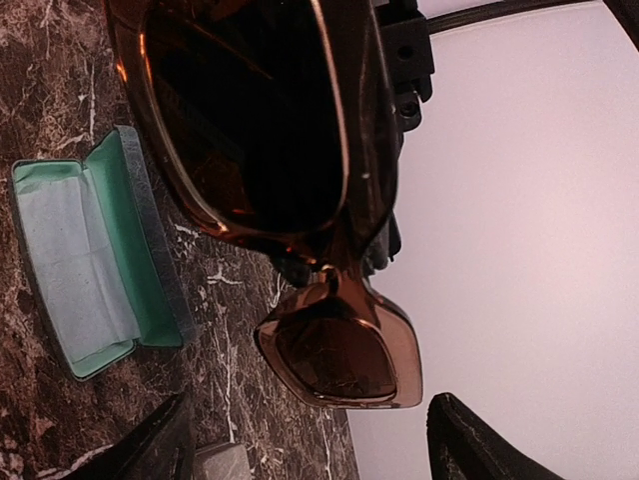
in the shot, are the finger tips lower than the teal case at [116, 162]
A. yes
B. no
A.
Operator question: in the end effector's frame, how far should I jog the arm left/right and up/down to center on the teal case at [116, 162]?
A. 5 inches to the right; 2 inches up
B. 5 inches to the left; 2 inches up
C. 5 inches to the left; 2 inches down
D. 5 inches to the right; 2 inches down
B.
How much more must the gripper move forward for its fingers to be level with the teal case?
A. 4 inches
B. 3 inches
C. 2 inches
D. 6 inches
D.
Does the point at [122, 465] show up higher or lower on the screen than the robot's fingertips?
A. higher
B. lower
B.
